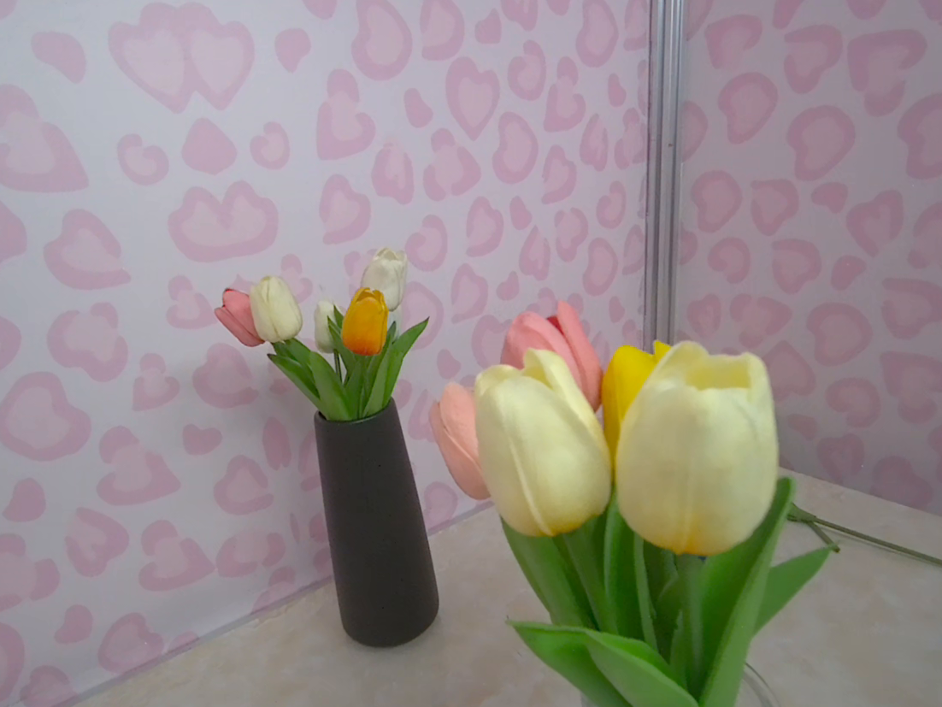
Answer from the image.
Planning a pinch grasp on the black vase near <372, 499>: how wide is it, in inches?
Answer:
3.3 inches
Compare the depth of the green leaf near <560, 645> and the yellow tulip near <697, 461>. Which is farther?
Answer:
The green leaf
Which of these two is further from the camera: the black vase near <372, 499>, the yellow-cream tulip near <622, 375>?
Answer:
The black vase
